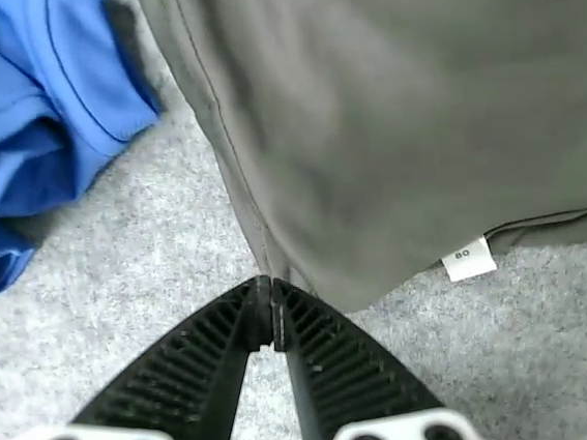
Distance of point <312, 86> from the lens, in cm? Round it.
Roughly 15 cm
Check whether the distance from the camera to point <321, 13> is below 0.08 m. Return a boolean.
False
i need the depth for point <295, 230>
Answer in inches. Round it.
Roughly 6 in
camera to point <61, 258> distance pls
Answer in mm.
Roughly 179 mm
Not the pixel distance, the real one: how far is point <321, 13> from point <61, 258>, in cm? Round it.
Roughly 13 cm
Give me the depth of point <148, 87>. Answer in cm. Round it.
Roughly 17 cm
